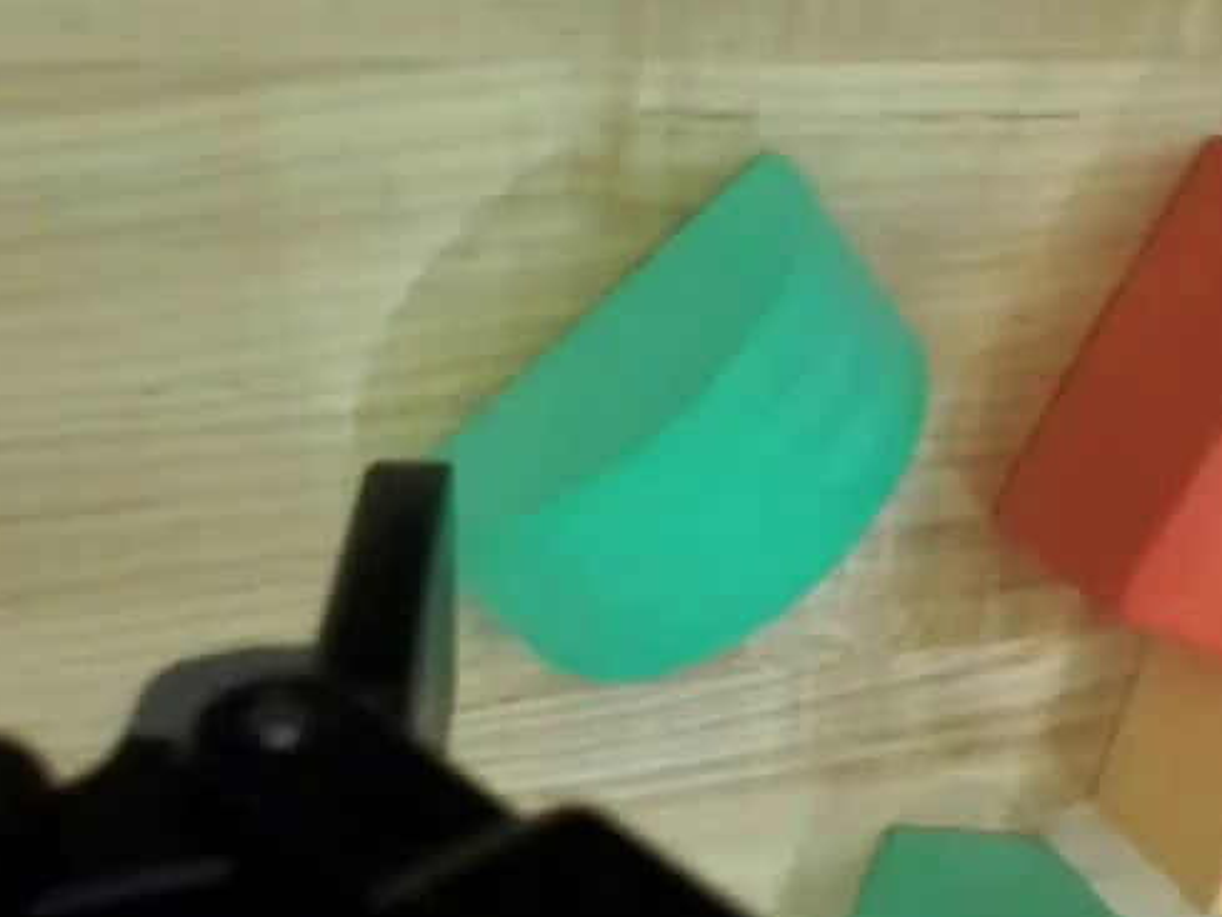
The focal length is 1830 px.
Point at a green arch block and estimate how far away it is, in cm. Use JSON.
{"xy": [680, 463], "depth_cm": 24.9}
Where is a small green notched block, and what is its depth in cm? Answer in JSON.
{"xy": [980, 893], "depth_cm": 31.9}
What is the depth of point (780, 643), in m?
0.311
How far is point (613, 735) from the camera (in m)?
0.305
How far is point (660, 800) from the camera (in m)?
0.313
